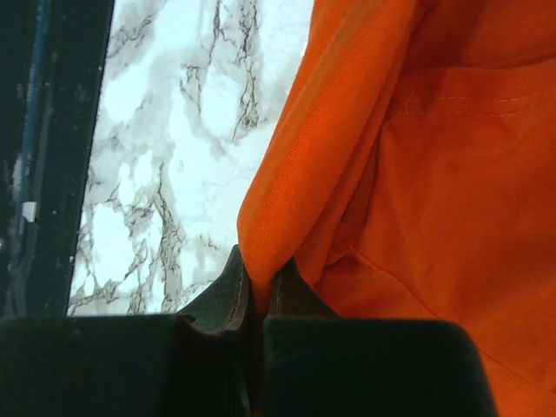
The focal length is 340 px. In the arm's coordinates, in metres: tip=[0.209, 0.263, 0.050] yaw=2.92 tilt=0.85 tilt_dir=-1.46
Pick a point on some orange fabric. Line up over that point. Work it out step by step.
Orange fabric: pixel (404, 182)
Where the gripper would land: (293, 240)
Gap right in the picture ≈ 0.056 m
Gap up in the picture ≈ 0.031 m
Picture right, in the arm's axes = (cos(yaw), sin(yaw)) = (cos(2.92), sin(2.92)) = (-0.976, 0.220)
Picture up, in the arm's axes = (-sin(yaw), cos(yaw)) = (-0.220, -0.976)
Move = gap right × picture right + gap up × picture up = 0.056 × (-0.976, 0.220) + 0.031 × (-0.220, -0.976) = (-0.061, -0.018) m
Goal = tip + move = (0.209, 0.263) + (-0.061, -0.018) = (0.148, 0.245) m
Distance to move = √((-0.061)² + (-0.018)²) = 0.064 m
Already lined up (within 0.02 m)? 0.064 ≥ 0.02, so no
